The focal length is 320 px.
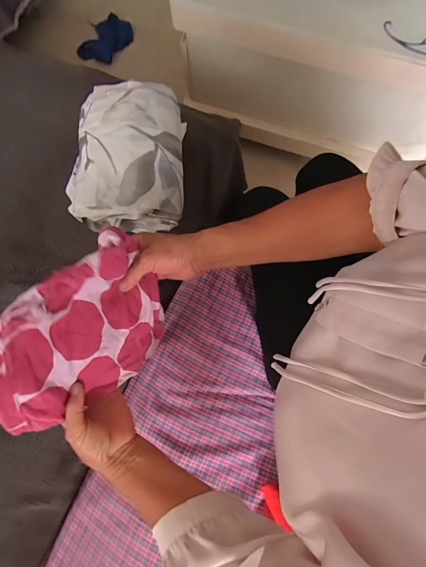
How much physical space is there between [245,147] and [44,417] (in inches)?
35.62

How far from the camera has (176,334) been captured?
53.7cm

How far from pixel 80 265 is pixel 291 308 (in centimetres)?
31.9

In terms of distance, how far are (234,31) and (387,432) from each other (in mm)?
803

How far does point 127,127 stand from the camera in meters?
0.498

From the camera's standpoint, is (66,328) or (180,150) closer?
(66,328)

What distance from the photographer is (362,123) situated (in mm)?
777

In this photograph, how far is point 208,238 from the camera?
38.9cm

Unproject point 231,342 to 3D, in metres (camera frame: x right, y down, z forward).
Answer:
(0.030, 0.095, 0.520)

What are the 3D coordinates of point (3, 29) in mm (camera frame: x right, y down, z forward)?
(-713, -865, 1094)

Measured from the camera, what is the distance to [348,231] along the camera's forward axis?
13.48 inches

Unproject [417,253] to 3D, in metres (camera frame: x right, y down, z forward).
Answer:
(0.152, -0.023, 0.240)

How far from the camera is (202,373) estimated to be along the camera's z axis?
510 mm

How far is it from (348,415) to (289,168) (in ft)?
2.927

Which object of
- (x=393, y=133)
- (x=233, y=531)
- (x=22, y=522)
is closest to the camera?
(x=233, y=531)

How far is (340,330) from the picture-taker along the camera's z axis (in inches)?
10.16

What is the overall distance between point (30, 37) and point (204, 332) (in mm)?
1430

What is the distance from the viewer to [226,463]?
18.53 inches

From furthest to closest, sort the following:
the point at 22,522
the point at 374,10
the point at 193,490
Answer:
the point at 374,10, the point at 22,522, the point at 193,490

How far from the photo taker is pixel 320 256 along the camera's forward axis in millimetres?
384

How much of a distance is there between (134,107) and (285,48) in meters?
0.376

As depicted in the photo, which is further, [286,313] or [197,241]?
[286,313]

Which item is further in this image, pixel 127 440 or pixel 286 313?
pixel 286 313
